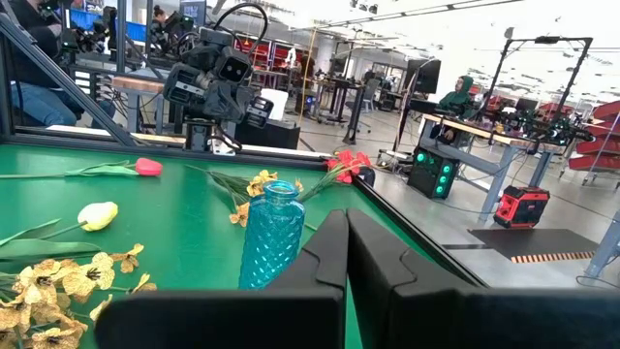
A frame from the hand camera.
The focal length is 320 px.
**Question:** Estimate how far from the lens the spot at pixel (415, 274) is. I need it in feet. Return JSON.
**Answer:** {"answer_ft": 0.2}

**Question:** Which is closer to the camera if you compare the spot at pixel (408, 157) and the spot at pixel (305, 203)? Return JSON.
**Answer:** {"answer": "spot at pixel (305, 203)"}

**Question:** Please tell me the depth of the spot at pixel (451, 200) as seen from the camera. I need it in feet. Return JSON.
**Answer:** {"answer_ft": 11.3}

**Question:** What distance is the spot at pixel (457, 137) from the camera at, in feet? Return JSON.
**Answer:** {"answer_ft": 11.5}

